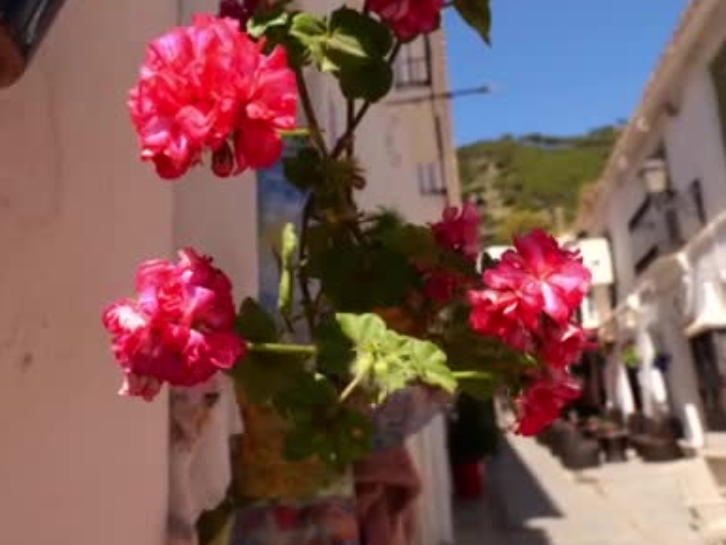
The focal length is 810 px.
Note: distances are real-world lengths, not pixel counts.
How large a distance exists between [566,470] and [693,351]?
3579 millimetres

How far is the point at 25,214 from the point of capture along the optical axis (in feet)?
3.86

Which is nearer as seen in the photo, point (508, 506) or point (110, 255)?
point (110, 255)

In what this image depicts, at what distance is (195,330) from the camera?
817 mm

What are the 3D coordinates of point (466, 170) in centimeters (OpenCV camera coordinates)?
(707, -694, 5528)

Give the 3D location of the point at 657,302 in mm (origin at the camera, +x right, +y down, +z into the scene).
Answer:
(5842, 599, 16064)

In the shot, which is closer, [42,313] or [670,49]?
[42,313]

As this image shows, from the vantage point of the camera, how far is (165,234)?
1.71m

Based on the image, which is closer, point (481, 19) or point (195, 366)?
point (195, 366)

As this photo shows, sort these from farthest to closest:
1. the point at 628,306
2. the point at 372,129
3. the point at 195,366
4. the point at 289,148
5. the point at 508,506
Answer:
the point at 628,306
the point at 508,506
the point at 372,129
the point at 289,148
the point at 195,366

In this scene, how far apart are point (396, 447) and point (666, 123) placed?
12.5m

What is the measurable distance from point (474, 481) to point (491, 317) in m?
13.1

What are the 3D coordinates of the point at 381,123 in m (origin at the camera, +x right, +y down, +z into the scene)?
(0.14, -1.10, 6.02)

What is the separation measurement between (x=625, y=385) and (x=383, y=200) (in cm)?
1525

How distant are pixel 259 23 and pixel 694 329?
40.4ft

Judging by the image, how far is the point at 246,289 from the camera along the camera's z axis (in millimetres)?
2523

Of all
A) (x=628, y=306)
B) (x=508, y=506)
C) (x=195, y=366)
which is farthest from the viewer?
(x=628, y=306)

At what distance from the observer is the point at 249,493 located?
224cm

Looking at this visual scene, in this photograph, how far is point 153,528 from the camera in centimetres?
148

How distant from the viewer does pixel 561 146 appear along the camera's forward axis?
60266mm

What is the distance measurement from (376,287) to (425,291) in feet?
0.28

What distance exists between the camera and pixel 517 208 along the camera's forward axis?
4872 cm

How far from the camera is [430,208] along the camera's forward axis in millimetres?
11835
